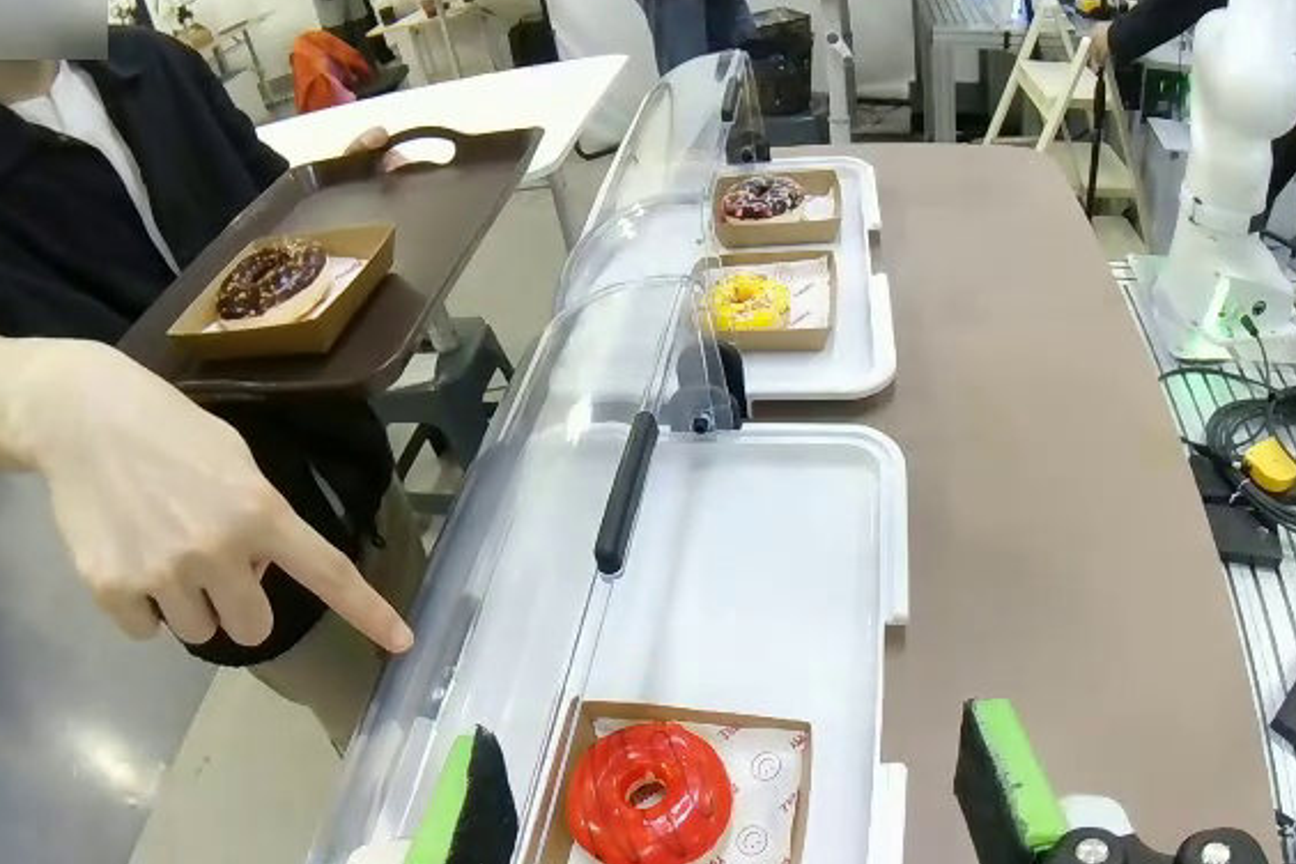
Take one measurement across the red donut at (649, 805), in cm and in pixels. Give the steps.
Physical size ≈ 9.1 cm
Opposite edges: (573, 833), (722, 765)
Size in pixels = √((722 - 573)² + (833 - 765)²) = 164 px
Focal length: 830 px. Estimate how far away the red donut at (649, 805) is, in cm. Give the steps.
Distance from the camera = focal length × physical size / size in pixels = 830 × 9.1 / 164 = 46.1 cm
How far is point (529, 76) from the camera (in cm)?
154.1
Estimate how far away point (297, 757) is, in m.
1.531
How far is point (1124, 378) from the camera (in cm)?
65.8
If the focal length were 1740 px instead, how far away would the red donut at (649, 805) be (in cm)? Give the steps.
Distance from the camera = focal length × physical size / size in pixels = 1740 × 9.1 / 164 = 96.5 cm
